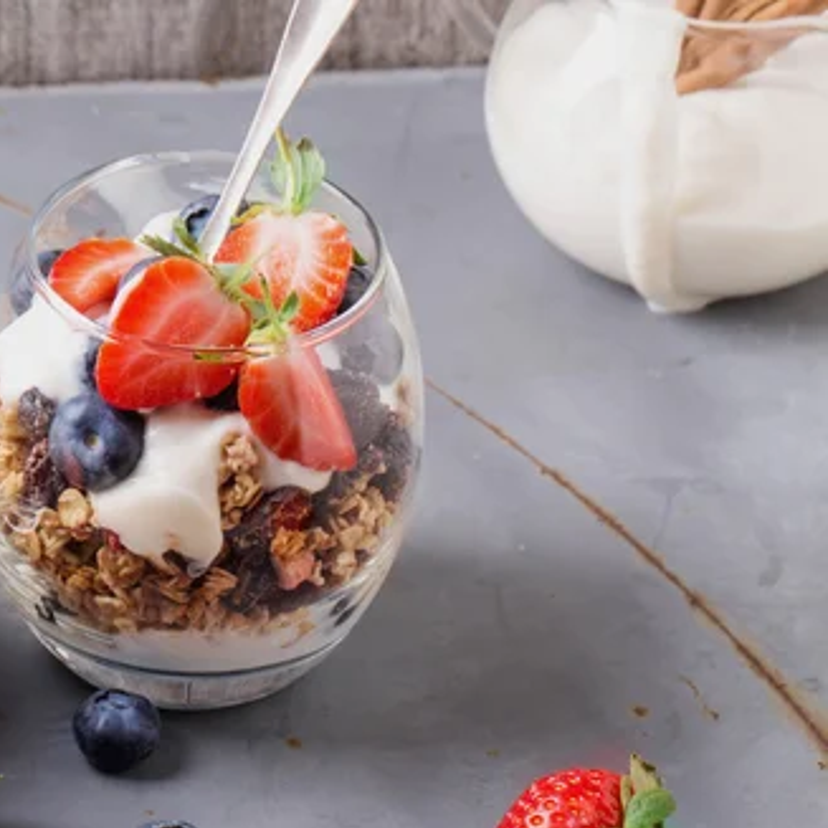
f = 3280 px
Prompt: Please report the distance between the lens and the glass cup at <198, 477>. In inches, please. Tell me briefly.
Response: 21.9 inches or so.

